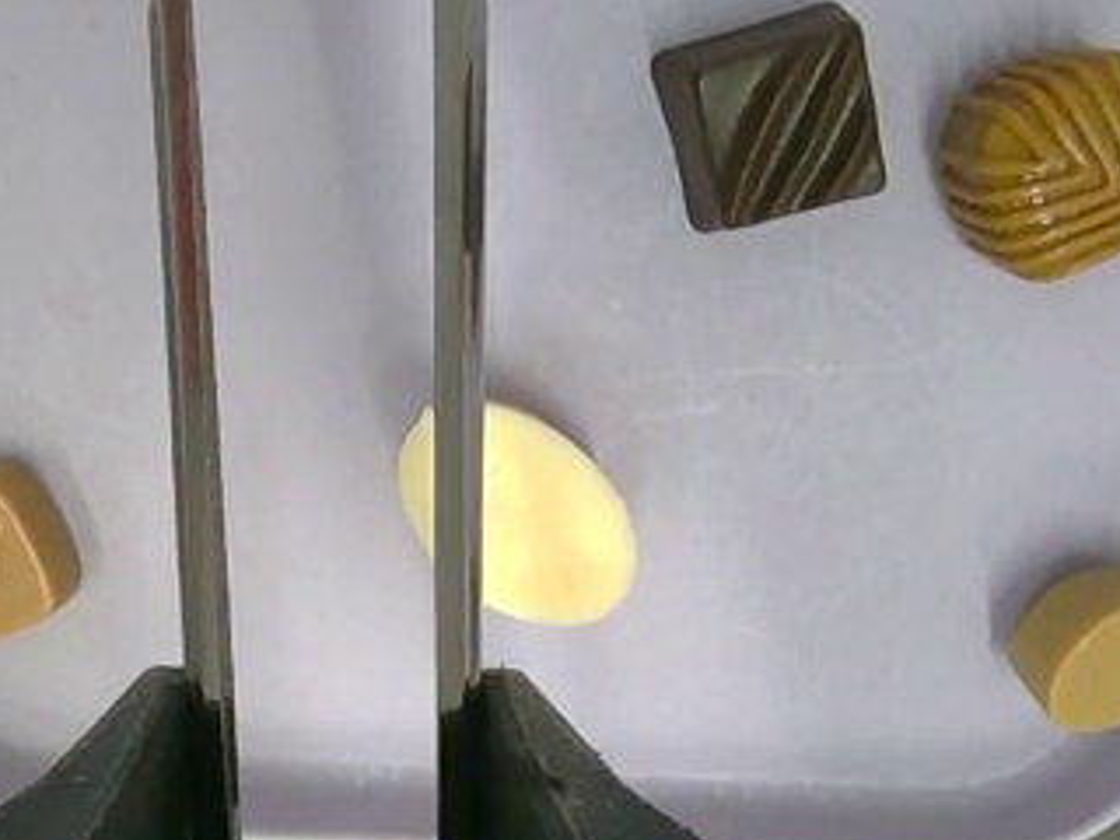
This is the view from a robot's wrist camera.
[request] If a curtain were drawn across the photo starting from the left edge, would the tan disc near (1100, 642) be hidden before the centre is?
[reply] no
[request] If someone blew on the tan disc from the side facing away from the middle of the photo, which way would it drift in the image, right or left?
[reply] left
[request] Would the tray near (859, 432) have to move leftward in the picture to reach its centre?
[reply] yes
